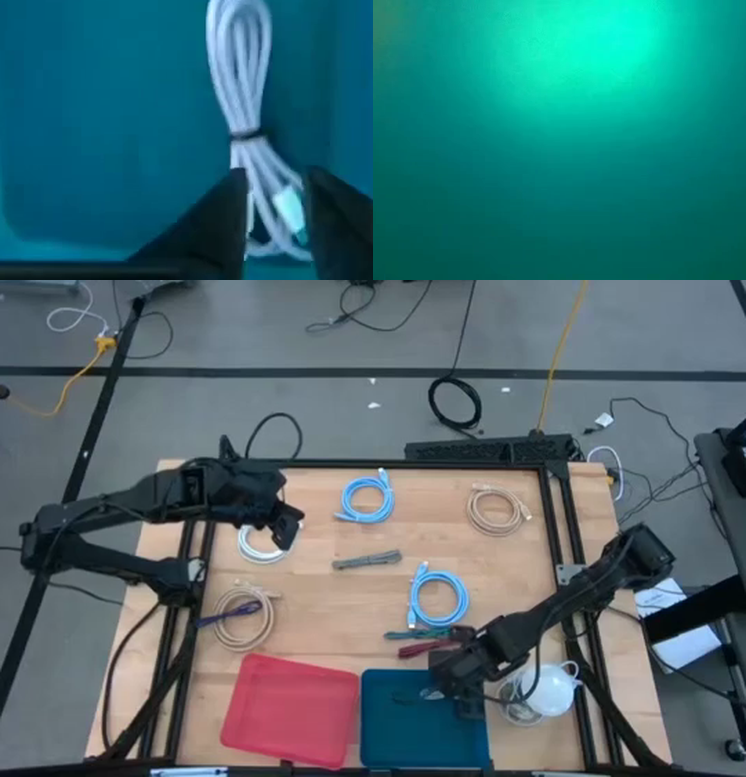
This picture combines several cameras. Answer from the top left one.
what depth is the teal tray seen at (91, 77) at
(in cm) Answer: 18.2 centimeters
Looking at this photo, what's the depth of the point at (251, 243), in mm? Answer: 156 millimeters
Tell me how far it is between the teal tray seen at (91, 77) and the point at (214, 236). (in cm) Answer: 13.3 centimeters
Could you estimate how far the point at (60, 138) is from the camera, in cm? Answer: 19.3 centimeters
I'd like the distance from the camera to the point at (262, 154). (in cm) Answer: 15.0 centimeters
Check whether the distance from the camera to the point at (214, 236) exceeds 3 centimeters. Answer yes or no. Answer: yes
